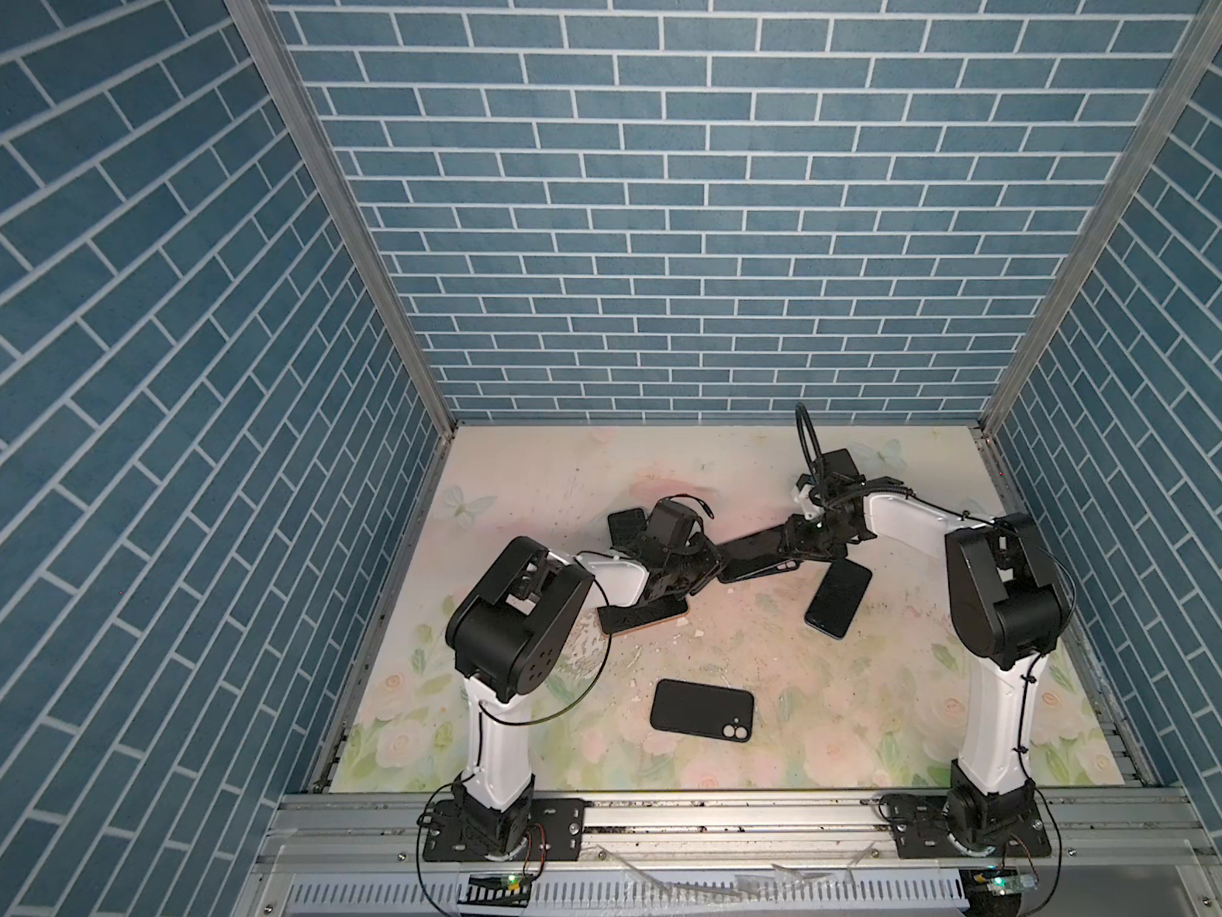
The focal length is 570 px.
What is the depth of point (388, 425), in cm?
105.6
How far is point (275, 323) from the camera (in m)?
0.768
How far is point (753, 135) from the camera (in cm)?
82.5
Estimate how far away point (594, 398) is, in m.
1.220
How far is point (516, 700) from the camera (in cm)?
54.0
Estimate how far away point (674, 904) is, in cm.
70.6
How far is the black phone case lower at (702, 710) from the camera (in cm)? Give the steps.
Edges: (652, 701), (753, 718)
Physical size ~ 15.4 cm
Size in the image = sqrt((753 - 652)**2 + (718 - 701)**2) = 102 px
Depth = focal length * physical size / size in the image = 570 * 15.4 / 102 = 86.1 cm
